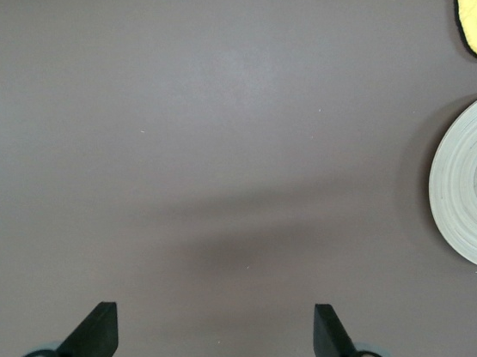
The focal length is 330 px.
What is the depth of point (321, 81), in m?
0.511
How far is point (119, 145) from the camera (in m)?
0.533
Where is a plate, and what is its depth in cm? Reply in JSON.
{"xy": [469, 183], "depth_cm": 50.8}
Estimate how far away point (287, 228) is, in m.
0.548
